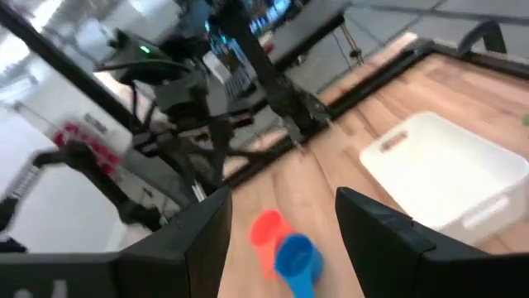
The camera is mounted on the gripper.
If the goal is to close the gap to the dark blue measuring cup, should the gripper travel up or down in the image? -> down
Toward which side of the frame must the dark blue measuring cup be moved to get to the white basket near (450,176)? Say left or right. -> right
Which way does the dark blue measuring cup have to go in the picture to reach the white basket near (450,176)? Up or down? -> up
